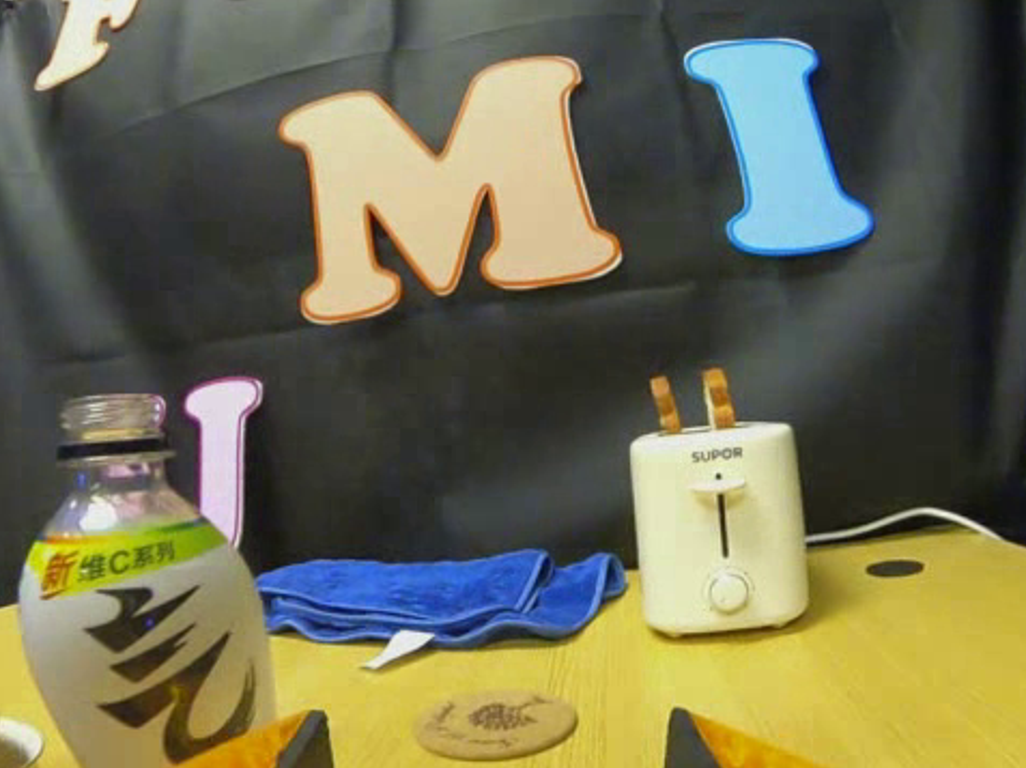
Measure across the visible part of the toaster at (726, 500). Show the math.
Real span ≈ 12.2 cm
Edges: (635, 508), (800, 495)
Span in pixels = √((800 - 635)² + (508 - 495)²) = 166 px
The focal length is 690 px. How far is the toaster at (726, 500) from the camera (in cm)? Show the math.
Depth = focal length × real span / span in pixels = 690 × 12.2 / 166 = 50.7 cm
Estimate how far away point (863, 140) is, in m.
0.63
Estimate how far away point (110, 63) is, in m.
0.83
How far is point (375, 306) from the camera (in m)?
0.79
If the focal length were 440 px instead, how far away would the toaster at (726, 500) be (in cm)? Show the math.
Depth = focal length × real span / span in pixels = 440 × 12.2 / 166 = 32.3 cm
